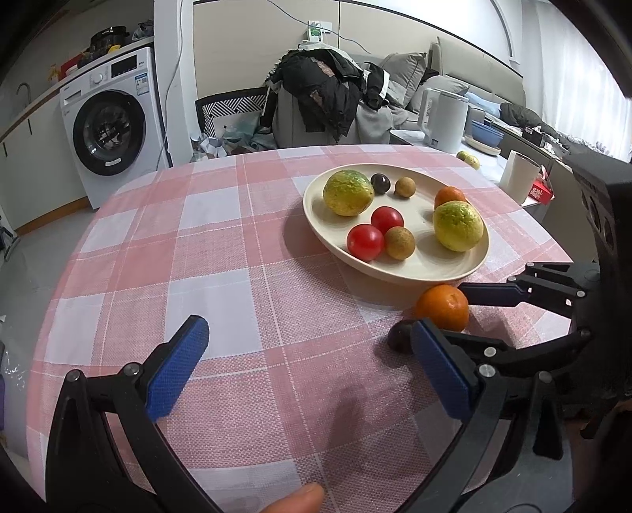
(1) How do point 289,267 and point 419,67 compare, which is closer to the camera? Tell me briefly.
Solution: Comparing point 289,267 with point 419,67, the nearer to the camera is point 289,267.
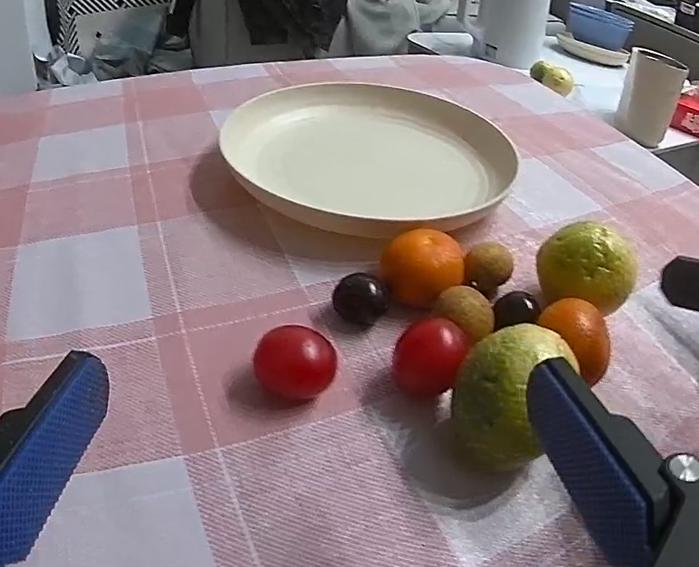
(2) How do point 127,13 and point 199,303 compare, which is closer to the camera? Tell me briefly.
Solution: Comparing point 127,13 with point 199,303, the nearer to the camera is point 199,303.
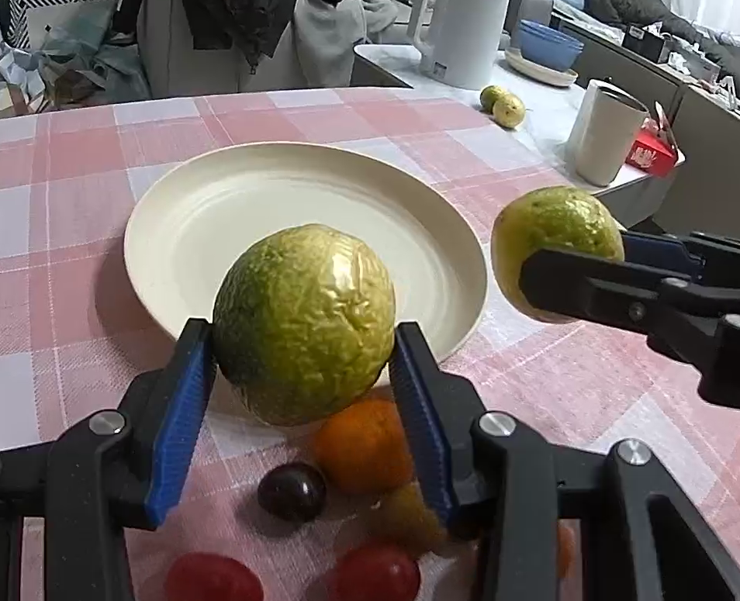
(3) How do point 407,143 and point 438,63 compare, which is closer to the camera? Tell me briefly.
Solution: Comparing point 407,143 with point 438,63, the nearer to the camera is point 407,143.
